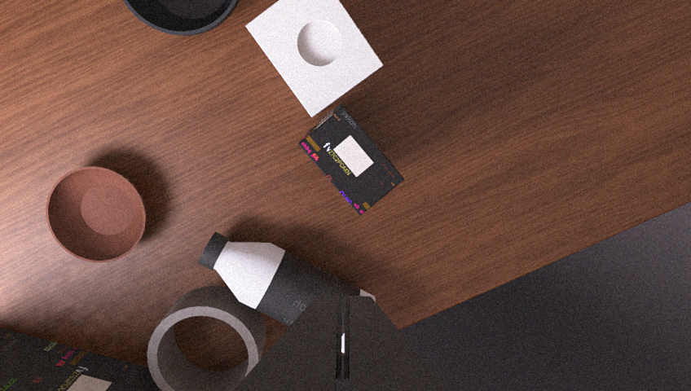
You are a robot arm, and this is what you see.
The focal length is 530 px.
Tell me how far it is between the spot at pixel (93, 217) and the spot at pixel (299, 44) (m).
0.24 m
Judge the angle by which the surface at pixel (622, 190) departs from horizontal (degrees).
0 degrees
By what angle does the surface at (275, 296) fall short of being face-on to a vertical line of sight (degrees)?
1 degree
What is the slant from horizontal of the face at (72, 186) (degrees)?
48 degrees
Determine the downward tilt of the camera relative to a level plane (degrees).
79 degrees
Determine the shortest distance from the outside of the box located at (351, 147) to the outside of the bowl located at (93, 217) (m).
0.15 m
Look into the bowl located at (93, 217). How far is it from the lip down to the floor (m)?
0.02 m
